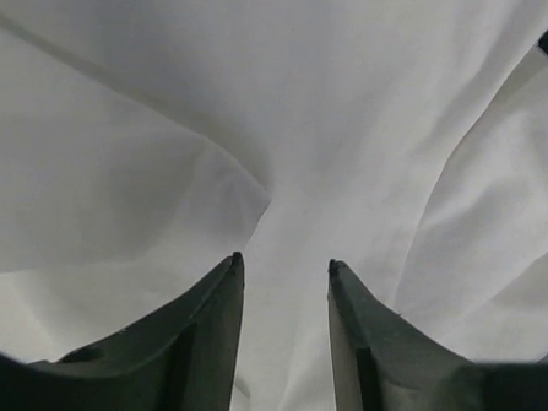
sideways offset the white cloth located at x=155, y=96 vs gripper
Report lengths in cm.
Left: 4 cm.

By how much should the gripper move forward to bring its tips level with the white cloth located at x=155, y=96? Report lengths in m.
About 0.04 m.

